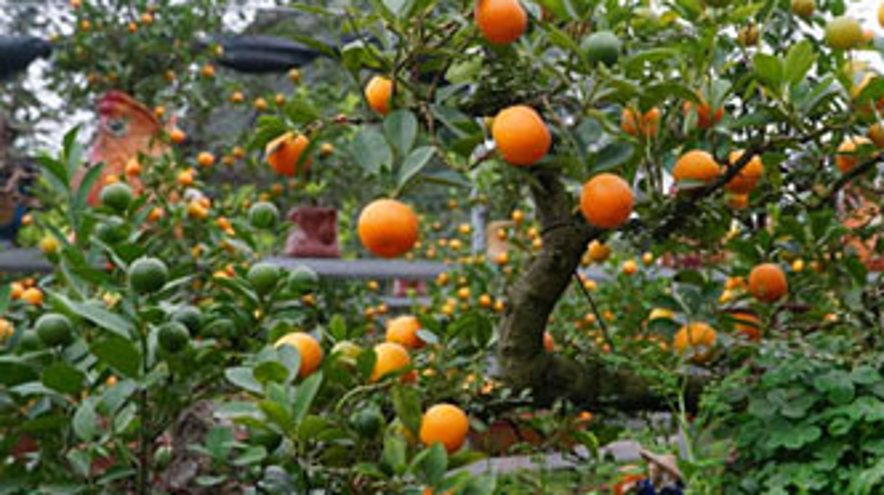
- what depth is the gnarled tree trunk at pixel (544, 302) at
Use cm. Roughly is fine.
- 102cm
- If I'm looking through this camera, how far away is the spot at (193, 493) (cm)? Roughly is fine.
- 92cm
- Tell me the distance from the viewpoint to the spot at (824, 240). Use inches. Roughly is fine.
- 42in
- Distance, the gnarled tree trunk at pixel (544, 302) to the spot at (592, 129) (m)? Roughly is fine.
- 0.14m
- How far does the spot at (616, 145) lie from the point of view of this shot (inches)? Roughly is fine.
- 37in
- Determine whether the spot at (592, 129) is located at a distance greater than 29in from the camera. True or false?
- true
